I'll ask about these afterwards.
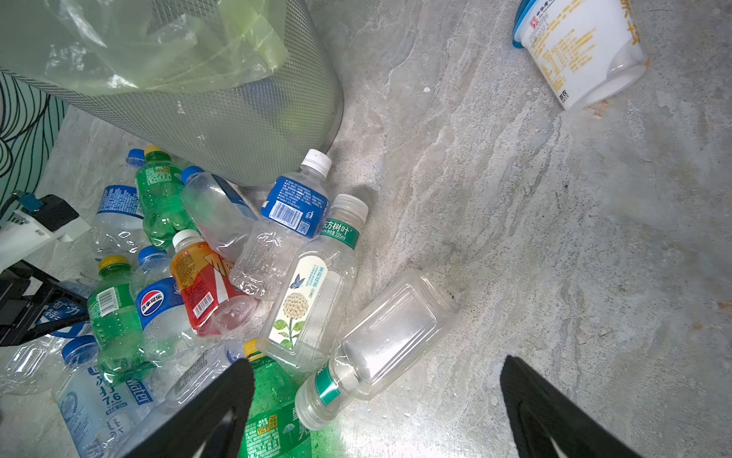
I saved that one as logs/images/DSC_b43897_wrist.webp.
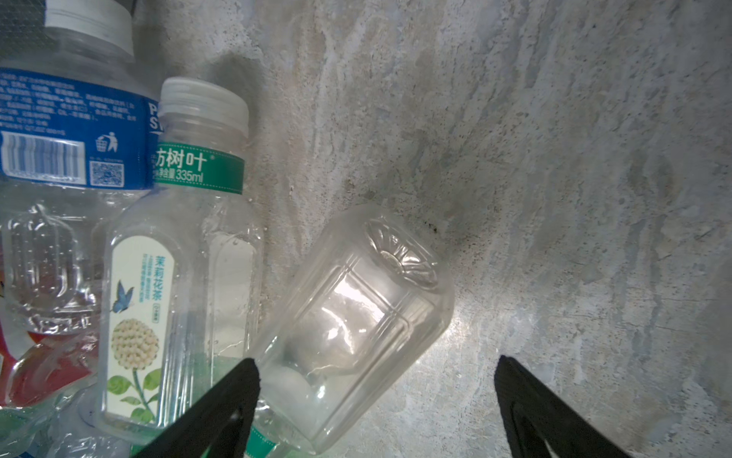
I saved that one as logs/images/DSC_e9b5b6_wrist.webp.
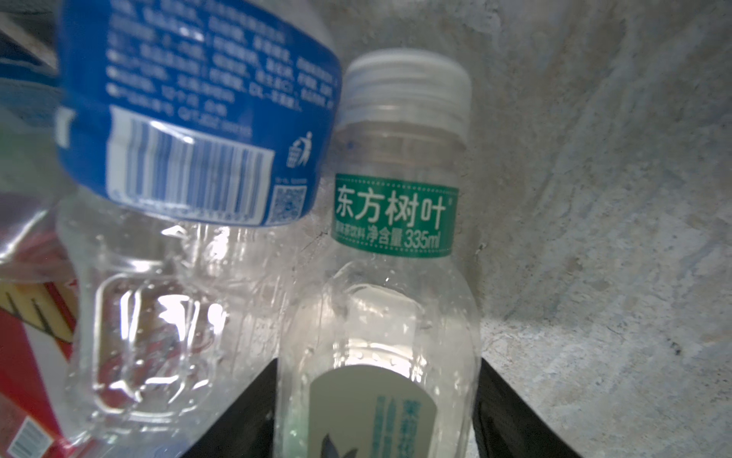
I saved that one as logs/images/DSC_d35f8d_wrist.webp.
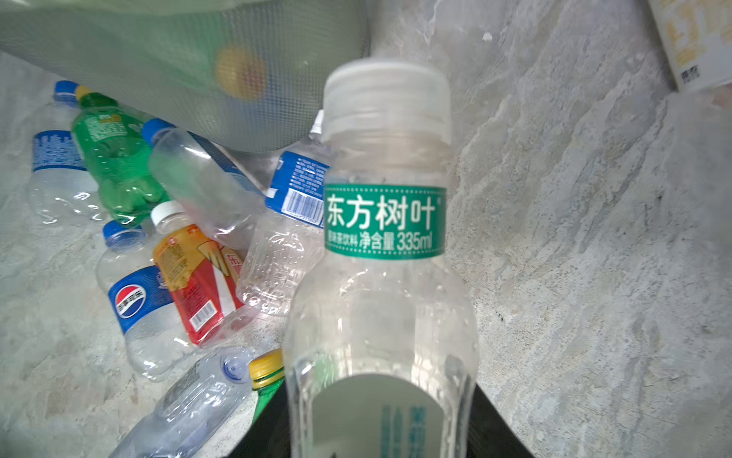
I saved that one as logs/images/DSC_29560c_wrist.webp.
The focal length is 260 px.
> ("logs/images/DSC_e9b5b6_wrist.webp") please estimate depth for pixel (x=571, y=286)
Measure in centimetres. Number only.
13.4
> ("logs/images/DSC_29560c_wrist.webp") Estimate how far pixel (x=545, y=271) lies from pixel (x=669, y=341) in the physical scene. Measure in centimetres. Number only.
9.5
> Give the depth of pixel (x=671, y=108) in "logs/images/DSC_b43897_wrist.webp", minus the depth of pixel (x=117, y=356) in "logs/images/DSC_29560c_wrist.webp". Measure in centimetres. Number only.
-4.9
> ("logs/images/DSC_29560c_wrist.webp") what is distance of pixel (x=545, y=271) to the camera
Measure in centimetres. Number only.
21.4
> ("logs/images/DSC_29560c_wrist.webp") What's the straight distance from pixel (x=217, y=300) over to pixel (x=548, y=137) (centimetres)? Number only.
30.4
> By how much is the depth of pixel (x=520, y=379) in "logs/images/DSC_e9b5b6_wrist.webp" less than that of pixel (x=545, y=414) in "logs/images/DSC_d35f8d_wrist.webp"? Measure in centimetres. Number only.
4.0
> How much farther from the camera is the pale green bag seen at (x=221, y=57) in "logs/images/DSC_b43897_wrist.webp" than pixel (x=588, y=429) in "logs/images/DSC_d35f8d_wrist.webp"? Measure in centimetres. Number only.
6.7
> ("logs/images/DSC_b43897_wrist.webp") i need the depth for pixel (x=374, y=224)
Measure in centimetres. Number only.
29.9
